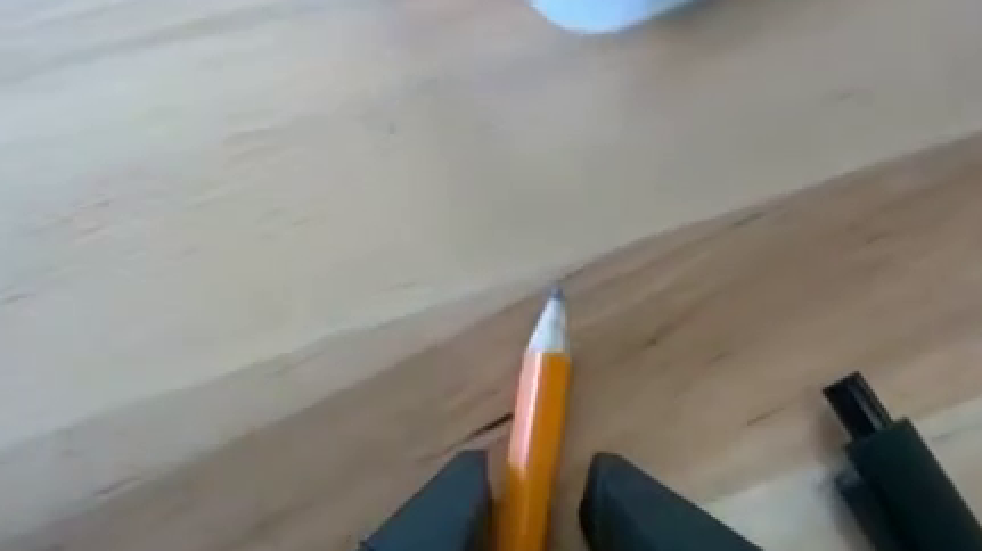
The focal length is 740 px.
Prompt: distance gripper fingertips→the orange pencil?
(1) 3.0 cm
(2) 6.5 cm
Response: 1

